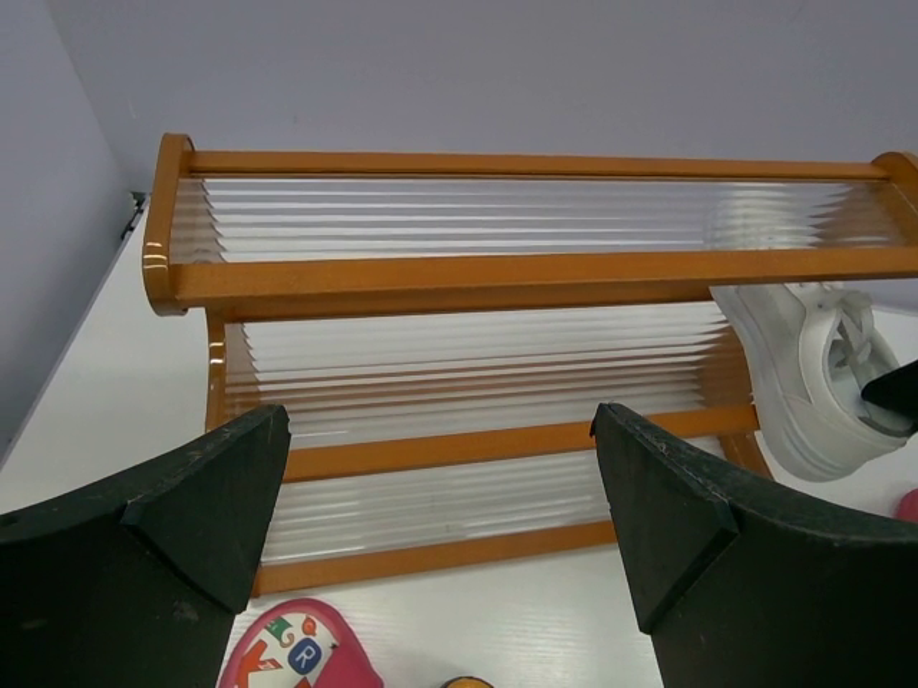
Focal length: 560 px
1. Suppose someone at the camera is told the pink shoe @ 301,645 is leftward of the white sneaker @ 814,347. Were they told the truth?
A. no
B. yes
B.
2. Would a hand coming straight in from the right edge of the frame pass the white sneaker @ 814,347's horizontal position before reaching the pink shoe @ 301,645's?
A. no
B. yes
B.
